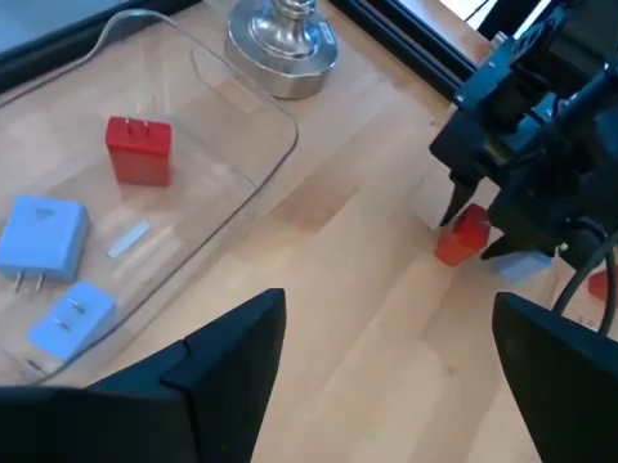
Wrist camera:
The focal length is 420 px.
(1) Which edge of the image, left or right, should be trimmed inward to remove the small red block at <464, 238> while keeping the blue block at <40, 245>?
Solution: right
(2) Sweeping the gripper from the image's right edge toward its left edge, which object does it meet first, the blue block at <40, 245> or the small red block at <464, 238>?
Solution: the small red block
